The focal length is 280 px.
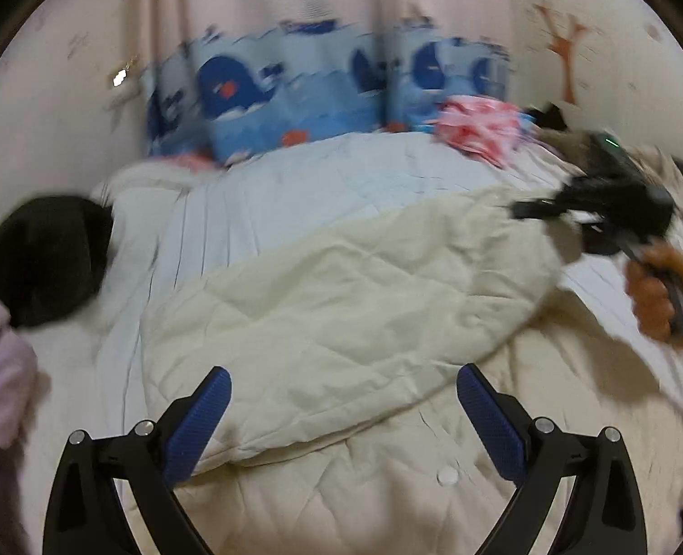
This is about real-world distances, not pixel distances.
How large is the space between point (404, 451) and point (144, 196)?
2.444ft

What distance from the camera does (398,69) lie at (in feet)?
2.595

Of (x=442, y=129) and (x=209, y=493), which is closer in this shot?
(x=209, y=493)

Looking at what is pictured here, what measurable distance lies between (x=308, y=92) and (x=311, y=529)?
3.518ft

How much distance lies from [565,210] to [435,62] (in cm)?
94.9

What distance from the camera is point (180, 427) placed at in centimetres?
6.5

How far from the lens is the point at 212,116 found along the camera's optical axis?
71.0cm

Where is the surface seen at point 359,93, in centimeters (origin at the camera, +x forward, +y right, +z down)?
(90.1, 6.8, -70.8)

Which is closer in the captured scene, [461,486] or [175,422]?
[175,422]

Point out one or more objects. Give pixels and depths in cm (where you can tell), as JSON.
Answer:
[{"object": "black garment", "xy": [40, 260]}, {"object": "whale-print curtain", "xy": [271, 102], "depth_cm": 78.2}, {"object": "cream jacket", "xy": [343, 305]}, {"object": "pale striped bed sheet", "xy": [271, 206], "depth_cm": 56.9}]

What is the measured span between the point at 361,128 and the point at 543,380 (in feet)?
3.394

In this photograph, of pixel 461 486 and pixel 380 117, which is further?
pixel 380 117

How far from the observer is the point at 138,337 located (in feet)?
0.974

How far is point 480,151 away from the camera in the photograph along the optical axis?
70.6 cm

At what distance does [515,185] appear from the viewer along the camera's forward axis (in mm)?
559

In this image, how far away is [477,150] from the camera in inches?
27.73

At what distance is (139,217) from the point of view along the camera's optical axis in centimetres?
51.6

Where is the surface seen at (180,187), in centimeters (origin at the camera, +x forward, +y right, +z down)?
(64.9, -43.9, -25.1)
